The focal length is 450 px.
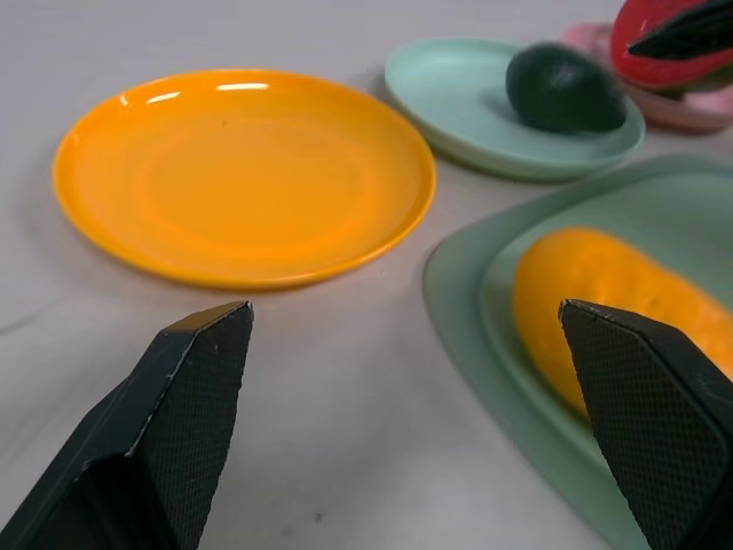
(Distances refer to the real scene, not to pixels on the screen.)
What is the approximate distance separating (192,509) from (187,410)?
16 mm

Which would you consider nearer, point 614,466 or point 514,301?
point 614,466

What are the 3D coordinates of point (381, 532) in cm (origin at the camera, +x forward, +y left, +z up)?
(14.4, -0.5, -8.2)

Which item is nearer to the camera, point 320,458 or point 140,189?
point 320,458

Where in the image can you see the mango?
(575, 272)

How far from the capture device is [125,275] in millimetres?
201

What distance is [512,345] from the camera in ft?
0.634

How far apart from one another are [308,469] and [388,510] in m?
0.030

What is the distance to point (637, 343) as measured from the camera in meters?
0.075

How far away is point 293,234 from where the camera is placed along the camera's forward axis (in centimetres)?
22.7

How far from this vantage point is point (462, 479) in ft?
0.519

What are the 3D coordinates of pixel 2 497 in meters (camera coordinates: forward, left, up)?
(0.139, 0.113, -0.069)

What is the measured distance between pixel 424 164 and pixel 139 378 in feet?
0.719

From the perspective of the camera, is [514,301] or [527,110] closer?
[514,301]

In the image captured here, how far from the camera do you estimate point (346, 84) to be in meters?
0.346

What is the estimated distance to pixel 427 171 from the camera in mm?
255

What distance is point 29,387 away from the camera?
0.162 metres

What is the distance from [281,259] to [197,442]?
14.7 cm
